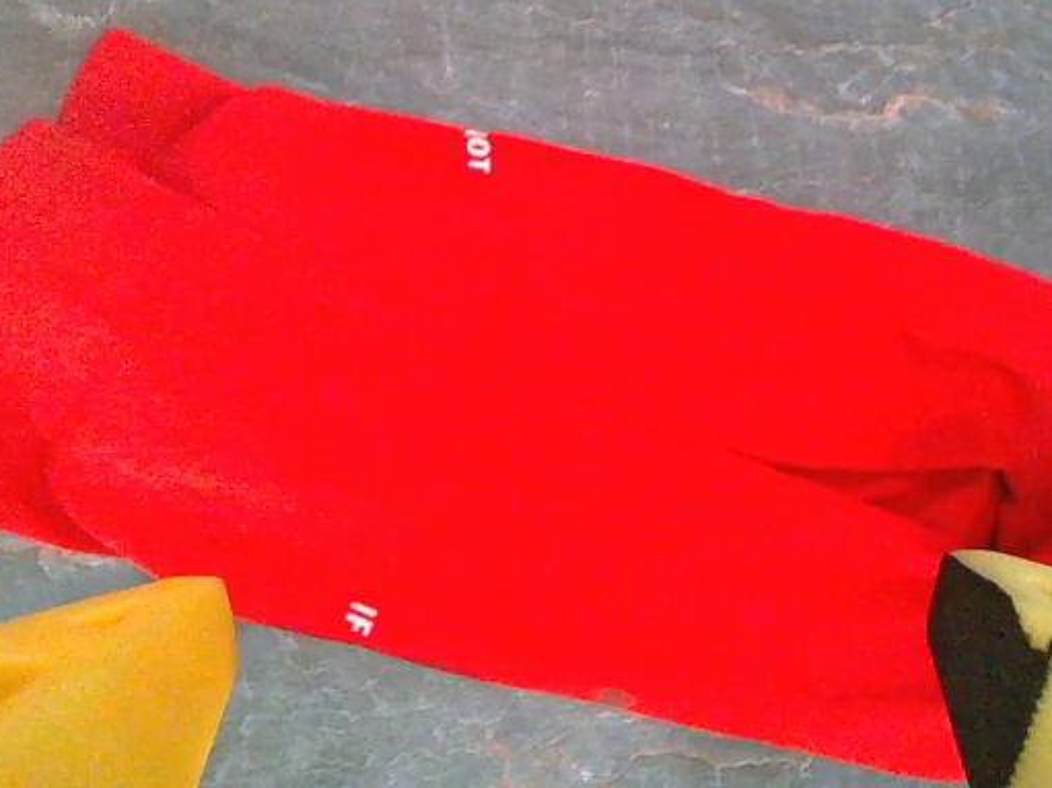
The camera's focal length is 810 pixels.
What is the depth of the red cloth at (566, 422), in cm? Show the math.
Actual span ≈ 19.8 cm
Edges: (501, 679), (633, 165)
Span in pixels = sqrt((633 - 501)^2 + (679 - 165)^2) = 531 px
Depth = focal length * actual span / span in pixels = 810 * 19.8 / 531 = 30.2 cm
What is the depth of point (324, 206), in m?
0.277
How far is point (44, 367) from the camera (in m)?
0.231
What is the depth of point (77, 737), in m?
0.067
